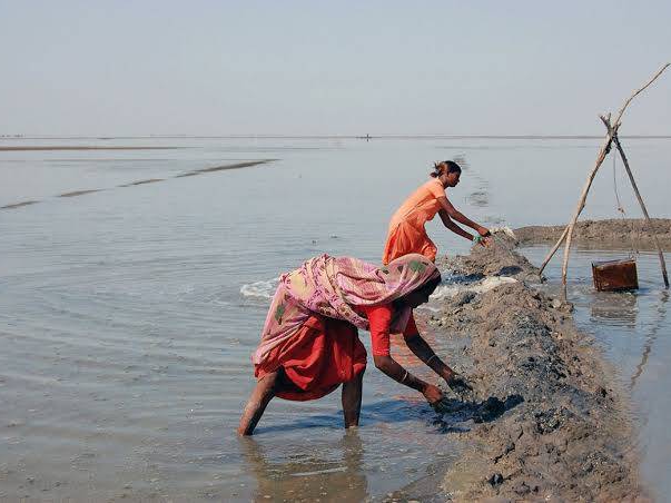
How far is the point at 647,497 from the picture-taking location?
3.90 meters

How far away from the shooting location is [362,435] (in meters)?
4.79

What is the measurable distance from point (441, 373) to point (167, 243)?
8.51 metres

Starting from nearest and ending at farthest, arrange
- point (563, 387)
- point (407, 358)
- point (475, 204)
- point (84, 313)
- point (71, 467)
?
point (71, 467) → point (563, 387) → point (407, 358) → point (84, 313) → point (475, 204)

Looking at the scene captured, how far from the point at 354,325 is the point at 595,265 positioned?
5481mm

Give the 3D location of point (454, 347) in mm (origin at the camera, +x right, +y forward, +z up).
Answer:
(975, 6860, -788)

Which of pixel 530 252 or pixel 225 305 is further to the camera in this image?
pixel 530 252

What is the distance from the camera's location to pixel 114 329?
7192 mm

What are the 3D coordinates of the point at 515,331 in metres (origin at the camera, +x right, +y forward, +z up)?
(1.41, 6.52, -0.62)

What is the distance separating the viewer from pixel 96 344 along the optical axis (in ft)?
22.0

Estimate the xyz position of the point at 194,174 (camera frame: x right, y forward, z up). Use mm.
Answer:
(-5680, 33849, 3109)

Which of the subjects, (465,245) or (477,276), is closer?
(477,276)

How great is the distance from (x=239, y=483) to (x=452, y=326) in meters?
3.73

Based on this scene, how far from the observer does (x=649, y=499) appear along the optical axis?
3.89 meters

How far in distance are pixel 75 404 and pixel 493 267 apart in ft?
19.2

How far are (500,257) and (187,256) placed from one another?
422 centimetres

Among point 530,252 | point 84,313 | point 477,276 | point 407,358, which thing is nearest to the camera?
point 407,358

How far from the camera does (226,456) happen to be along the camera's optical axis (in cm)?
450

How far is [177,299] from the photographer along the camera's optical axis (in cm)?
851

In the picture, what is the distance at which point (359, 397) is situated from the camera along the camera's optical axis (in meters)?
4.72

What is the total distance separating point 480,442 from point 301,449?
3.24 feet

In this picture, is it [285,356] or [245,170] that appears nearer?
[285,356]

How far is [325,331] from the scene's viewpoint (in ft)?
14.7
